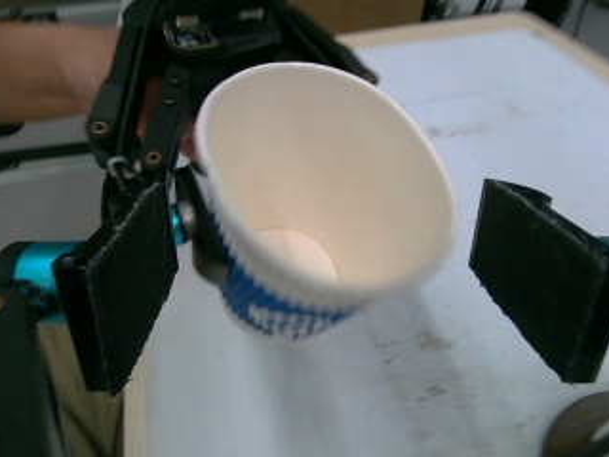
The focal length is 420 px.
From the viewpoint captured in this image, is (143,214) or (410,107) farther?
(410,107)

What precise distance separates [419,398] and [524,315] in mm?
164

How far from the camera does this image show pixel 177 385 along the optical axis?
0.24m

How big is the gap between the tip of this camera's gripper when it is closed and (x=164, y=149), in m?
0.07

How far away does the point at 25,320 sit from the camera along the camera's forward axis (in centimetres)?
6.2

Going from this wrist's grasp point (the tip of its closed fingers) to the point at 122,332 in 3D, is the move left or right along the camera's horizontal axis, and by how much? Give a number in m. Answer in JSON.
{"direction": "left", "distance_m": 0.040}

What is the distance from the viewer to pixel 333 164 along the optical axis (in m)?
0.16

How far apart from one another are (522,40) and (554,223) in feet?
1.87

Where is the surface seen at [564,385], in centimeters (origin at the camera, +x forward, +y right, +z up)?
(24.1, 14.9, -9.0)

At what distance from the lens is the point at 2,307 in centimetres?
6.4

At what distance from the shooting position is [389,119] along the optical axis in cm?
14.9

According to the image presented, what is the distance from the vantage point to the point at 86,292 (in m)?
0.07

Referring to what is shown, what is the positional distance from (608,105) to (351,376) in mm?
407

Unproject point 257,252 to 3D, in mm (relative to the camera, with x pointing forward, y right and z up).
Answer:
(111, -13, -6)

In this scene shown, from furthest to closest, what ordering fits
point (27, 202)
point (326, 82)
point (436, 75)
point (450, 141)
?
point (27, 202), point (436, 75), point (450, 141), point (326, 82)

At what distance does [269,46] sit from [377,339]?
0.18 m

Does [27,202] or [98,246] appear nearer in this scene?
[98,246]

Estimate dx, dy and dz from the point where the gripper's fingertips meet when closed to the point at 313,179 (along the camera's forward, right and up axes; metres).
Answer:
(0.047, -0.002, 0.025)

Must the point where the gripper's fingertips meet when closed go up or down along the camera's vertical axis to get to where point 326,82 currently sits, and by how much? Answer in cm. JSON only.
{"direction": "up", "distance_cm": 5.7}

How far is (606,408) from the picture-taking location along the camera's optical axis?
8.76 inches

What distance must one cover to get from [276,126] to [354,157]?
1.24 inches

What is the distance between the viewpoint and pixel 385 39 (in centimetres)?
55.2

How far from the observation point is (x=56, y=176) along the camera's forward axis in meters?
1.36

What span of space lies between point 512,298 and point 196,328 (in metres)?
0.21

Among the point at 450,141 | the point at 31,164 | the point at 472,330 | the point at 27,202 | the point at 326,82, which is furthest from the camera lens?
the point at 31,164

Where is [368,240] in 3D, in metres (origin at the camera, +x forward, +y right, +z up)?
(0.154, 0.023, -0.005)
